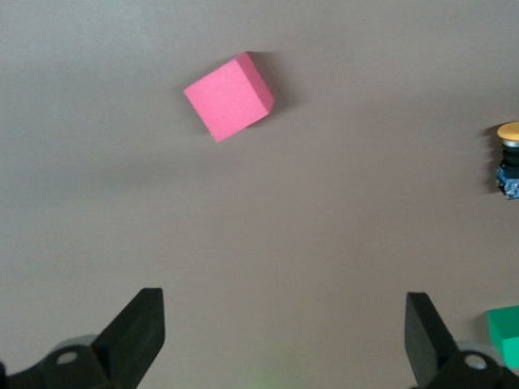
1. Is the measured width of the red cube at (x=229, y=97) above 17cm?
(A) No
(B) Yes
(A) No
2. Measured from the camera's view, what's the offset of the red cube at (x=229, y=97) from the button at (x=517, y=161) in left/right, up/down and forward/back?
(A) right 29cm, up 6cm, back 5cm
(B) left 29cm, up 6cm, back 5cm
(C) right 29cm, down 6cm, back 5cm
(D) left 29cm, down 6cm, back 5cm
(B) left 29cm, up 6cm, back 5cm
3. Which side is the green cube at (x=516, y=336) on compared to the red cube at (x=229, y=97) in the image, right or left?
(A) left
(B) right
(B) right
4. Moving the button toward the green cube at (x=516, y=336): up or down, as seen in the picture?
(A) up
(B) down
(B) down
